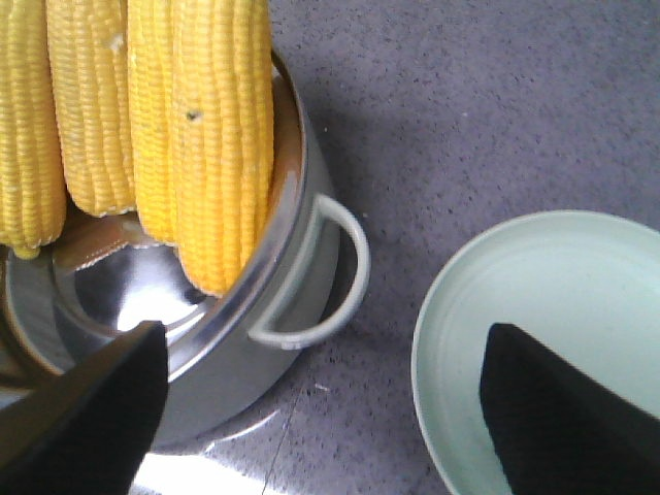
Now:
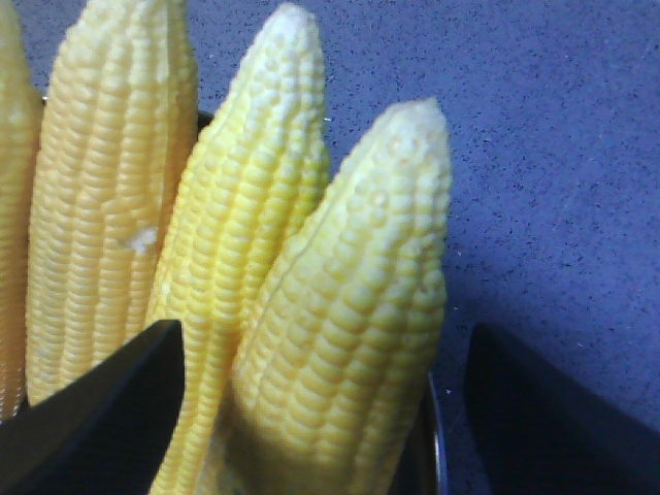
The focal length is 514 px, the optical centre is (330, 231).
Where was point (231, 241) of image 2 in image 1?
[159, 6]
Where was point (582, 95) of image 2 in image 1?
out of view
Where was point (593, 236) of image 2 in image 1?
[450, 61]
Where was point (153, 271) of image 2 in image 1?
[125, 64]
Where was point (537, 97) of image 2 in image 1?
out of view
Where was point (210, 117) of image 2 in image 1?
out of view
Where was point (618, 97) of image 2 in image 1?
out of view
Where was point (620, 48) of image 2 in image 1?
out of view
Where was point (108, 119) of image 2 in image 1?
out of view
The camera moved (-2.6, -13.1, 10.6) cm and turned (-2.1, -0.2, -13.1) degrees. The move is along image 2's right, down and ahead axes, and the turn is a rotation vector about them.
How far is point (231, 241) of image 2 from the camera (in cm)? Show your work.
Match in image 1: (159, 6)
Lens distortion: small
Corrected for the turn = (159, 6) rotated by (2.1, 0.2, 13.1) degrees = (216, -50)
Parallax in y = -50 - 241 = -291 px
Pixels from centre = -50 - 231 = -281 px
Depth = (focal length × move down - pixels from centre × move ahead) / parallax = (514 × (-13.1) - (-281) × 10.6) / (-291) = (-6733.4 - (-2978.6)) / (-291) = -3754.8 / (-291) = 12.9 cm
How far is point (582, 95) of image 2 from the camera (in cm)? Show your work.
Match in image 1: out of view, so can't triangulate
Estimated depth ≈ 34.6 cm
